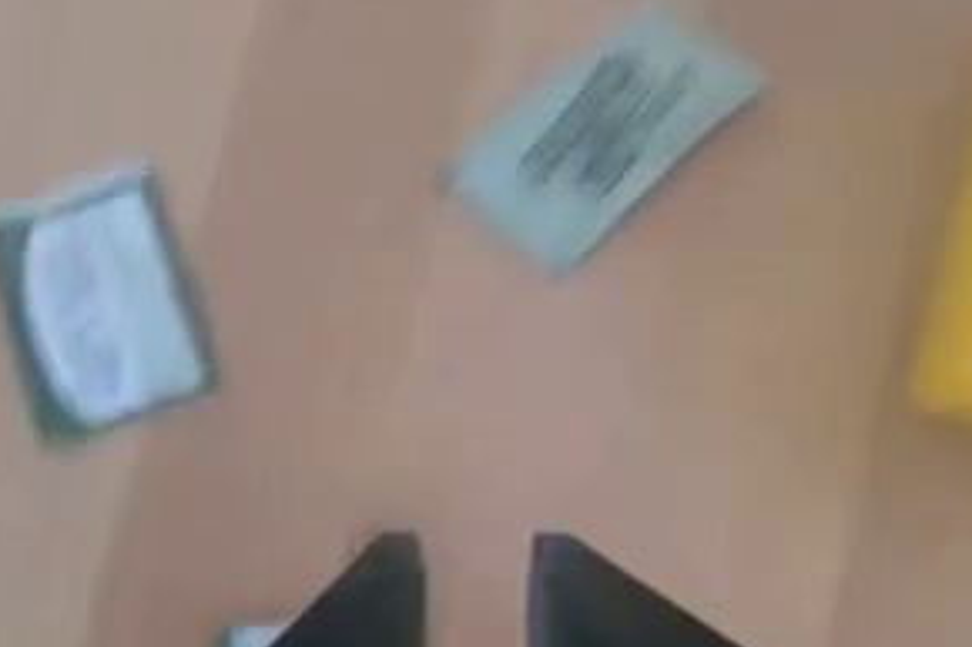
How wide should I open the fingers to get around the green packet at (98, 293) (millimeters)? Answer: 37 mm
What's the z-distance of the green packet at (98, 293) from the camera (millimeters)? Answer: 223 mm
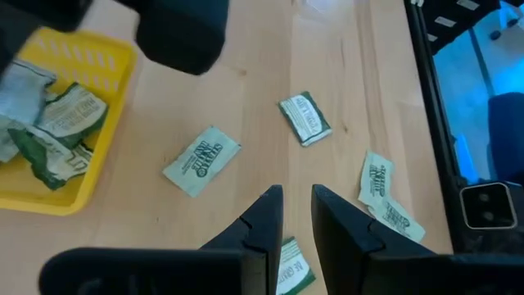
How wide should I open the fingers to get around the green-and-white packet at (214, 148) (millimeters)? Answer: 32 mm
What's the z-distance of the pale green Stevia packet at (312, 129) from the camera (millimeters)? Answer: 265 mm
